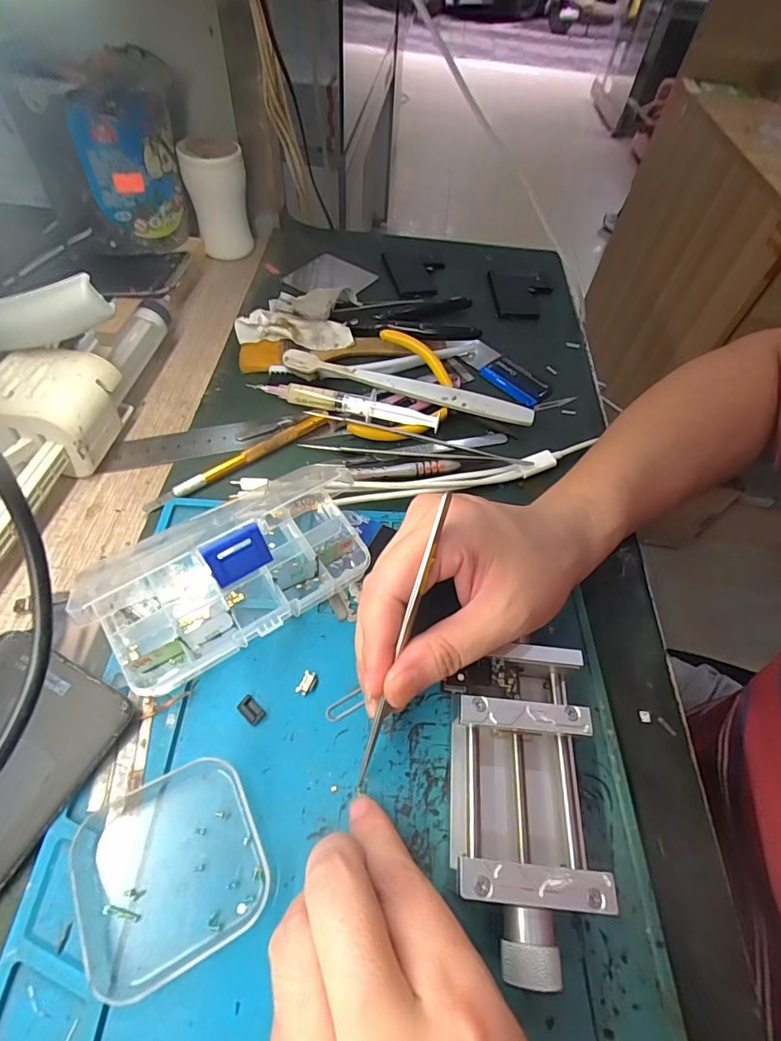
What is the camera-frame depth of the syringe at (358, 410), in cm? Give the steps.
Edge pixels: (259, 385), (438, 427)
Physical size across the view ≈ 13.1 cm
Size in pixels = √((438 − 259)² + (427 − 385)²) = 184 px
Focal length ≈ 470 px
Distance from the camera = focal length × physical size / size in pixels = 470 × 13.1 / 184 = 33.5 cm
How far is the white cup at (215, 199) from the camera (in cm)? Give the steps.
Edge pixels: (206, 139), (230, 261)
Physical size across the view ≈ 11.7 cm
Size in pixels = √((230 − 206)² + (261 − 139)²) = 124 px
Distance from the camera = focal length × physical size / size in pixels = 470 × 11.7 / 124 = 44.3 cm
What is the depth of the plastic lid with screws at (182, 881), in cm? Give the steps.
Edge pixels: (77, 928), (260, 837)
Physical size across the view ≈ 8.1 cm
Size in pixels = √((260 − 77)² + (928 − 837)²) = 204 px
Distance from the camera = focal length × physical size / size in pixels = 470 × 8.1 / 204 = 18.7 cm
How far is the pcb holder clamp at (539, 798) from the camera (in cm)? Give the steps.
Edge pixels: (506, 649), (556, 993)
Physical size across the view ≈ 14.7 cm
Size in pixels = √((556 − 506)² + (993 − 649)²) = 348 px
Distance from the camera = focal length × physical size / size in pixels = 470 × 14.7 / 348 = 19.9 cm
